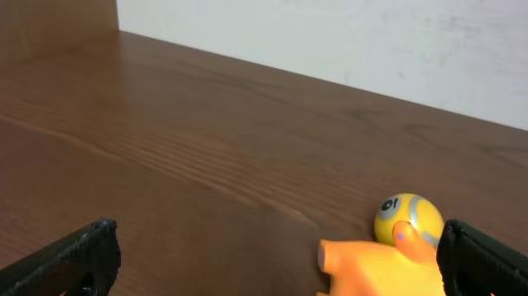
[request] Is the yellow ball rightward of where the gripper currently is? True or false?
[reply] true
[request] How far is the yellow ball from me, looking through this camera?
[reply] 282 millimeters
